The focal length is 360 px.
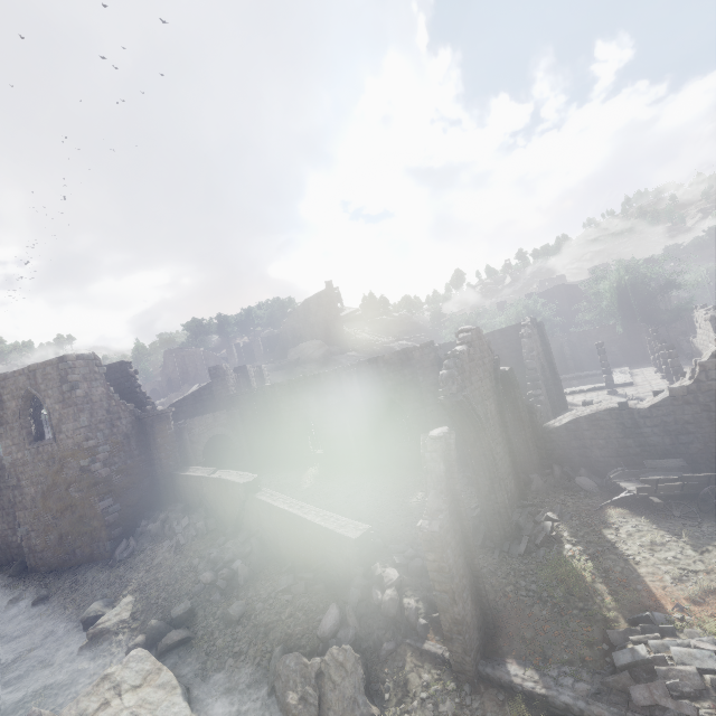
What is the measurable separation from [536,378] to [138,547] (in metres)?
24.0

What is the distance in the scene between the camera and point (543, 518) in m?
13.1

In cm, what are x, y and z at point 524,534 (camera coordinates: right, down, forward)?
(580, 616, 1251)

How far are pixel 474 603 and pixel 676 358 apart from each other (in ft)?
69.4

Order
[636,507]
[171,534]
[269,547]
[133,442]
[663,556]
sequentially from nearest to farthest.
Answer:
[663,556]
[636,507]
[269,547]
[171,534]
[133,442]

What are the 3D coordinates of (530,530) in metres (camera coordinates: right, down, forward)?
(6.05, 6.05, 12.54)

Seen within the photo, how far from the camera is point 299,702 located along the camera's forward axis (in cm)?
922

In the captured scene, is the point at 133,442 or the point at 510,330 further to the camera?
the point at 510,330

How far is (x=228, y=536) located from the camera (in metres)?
16.9

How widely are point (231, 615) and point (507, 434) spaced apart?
12352 mm

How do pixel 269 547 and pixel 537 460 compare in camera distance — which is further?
pixel 537 460

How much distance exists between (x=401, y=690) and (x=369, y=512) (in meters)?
7.87

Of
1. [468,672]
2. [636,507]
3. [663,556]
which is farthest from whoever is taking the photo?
[636,507]

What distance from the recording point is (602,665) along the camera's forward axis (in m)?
8.27

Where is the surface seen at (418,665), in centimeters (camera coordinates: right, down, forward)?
(164, 824, 961)

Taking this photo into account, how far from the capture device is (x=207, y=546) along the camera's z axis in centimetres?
1712

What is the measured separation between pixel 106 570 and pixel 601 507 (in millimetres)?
23064

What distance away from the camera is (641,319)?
39688mm

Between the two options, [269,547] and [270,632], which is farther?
[269,547]

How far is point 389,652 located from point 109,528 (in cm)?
1720

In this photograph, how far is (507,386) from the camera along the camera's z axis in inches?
672

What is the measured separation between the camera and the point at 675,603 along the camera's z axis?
9031mm

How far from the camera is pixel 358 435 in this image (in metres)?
23.7
